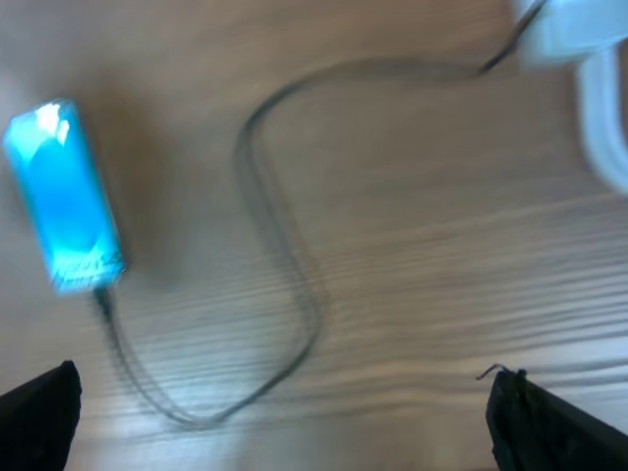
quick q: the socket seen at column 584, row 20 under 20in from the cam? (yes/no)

Yes.

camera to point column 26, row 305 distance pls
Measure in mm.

Roughly 370mm.

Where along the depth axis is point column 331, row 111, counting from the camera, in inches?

Roughly 12.1in.

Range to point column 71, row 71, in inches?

Roughly 12.7in.

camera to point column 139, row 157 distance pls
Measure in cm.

Roughly 33.0cm.

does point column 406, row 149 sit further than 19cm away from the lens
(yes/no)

Yes.

